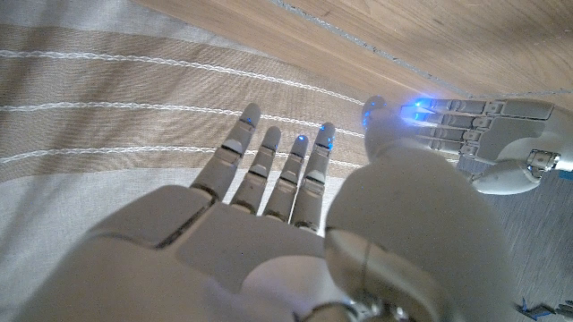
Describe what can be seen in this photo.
Two pale robotic hands are in view, a large one close to the camera and another farther off on the right. Behind the near hand is beige and white fabric with pale stripes, and a light wooden surface runs along the top right. Small blue glows show on some of the fingertips.
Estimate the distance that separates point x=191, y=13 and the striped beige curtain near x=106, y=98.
291 millimeters
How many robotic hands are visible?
There are two robotic hands.
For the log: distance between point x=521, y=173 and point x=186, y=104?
690 millimeters
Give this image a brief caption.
Robot hands beside striped fabric and wood
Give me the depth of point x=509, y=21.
263 millimeters
